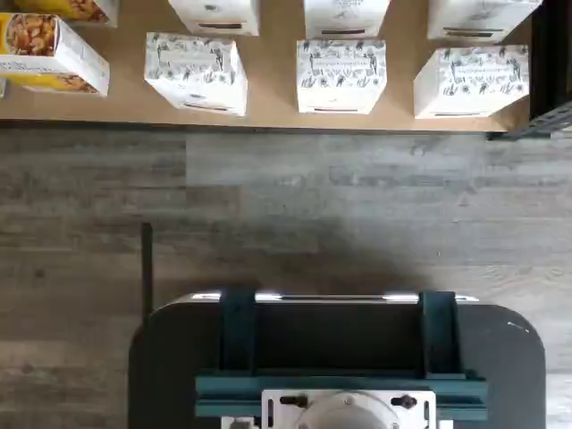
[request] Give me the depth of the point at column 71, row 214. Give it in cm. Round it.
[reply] 99
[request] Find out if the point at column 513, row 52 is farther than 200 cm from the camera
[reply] No.
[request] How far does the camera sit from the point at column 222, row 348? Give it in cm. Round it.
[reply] 62
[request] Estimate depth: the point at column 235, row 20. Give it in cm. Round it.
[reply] 86
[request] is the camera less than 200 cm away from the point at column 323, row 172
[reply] Yes.
